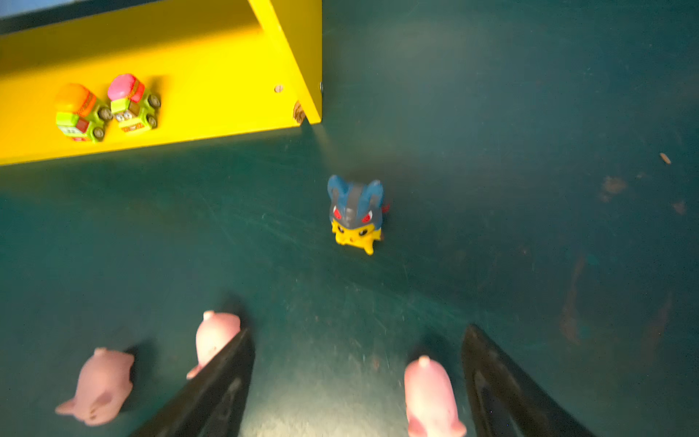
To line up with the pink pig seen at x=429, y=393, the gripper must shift right.
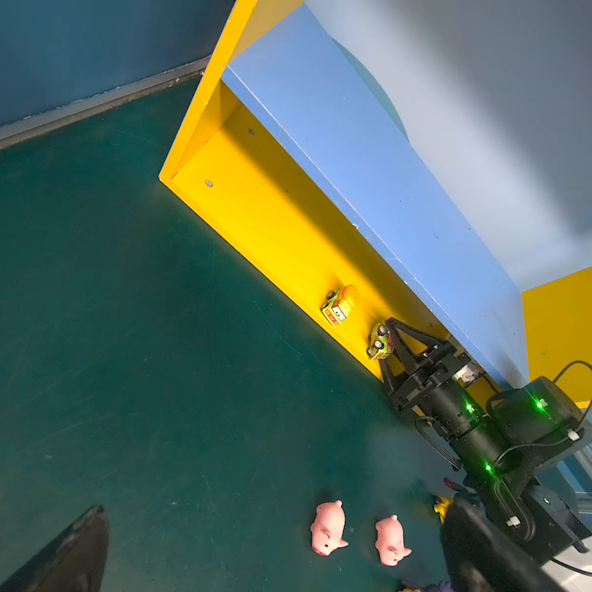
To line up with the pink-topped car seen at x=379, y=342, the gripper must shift right.
